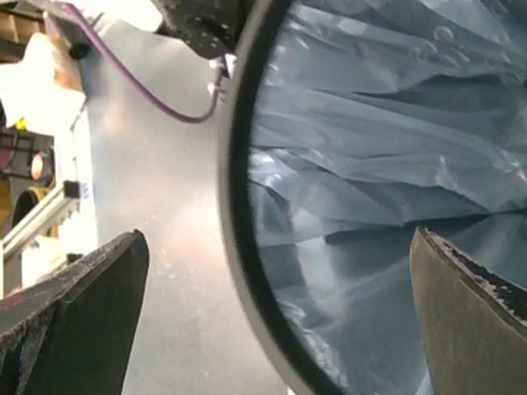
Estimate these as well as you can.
<question>Is the trash bag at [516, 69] beyond where the jaws end up after a 200 mm advance along their pointing direction? (Y/N)</question>
<answer>N</answer>
<question>From the jaws, how far left or right is the trash bag? Give it in mm.</question>
<answer>right: 115 mm</answer>
